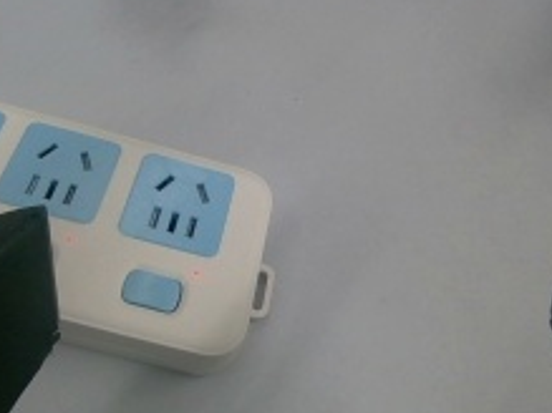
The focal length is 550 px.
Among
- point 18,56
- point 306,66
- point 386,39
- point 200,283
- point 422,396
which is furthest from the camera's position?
point 386,39

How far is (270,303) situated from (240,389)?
34 millimetres

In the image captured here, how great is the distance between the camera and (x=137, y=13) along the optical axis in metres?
0.270

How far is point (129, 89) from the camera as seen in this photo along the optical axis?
0.805 feet

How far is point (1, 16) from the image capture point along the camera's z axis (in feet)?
0.817

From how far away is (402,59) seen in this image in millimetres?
299

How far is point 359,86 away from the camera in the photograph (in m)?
0.281

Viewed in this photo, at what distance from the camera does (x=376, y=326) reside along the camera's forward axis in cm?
21.7

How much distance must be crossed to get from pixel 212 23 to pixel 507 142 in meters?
0.164

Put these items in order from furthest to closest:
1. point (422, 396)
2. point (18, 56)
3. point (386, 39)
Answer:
point (386, 39), point (18, 56), point (422, 396)

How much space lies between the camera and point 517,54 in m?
0.326

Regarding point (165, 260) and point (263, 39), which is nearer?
point (165, 260)

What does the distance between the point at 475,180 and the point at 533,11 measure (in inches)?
6.12

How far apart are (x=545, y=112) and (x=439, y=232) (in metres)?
0.115

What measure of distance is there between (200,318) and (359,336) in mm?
71

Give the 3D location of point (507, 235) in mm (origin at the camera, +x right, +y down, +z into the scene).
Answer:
(106, 13, 256)

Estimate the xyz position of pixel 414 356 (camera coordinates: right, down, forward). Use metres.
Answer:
(0.053, 0.058, 0.215)

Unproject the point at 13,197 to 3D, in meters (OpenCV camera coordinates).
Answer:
(-0.086, -0.003, 0.175)

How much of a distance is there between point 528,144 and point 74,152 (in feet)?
0.741

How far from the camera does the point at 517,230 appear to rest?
0.259m

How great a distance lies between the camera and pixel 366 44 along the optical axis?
0.981 feet

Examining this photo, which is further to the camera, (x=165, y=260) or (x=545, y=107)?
(x=545, y=107)

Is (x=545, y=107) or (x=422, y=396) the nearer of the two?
(x=422, y=396)
